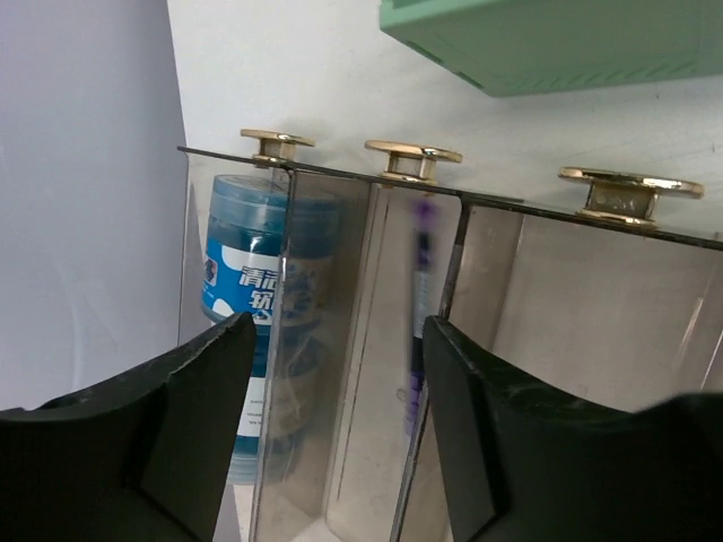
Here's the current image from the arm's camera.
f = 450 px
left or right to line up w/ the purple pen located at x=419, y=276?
right
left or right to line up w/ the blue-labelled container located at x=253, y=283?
left
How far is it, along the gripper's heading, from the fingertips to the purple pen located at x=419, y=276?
around 6.0 centimeters
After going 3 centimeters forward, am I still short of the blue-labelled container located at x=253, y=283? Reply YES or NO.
YES
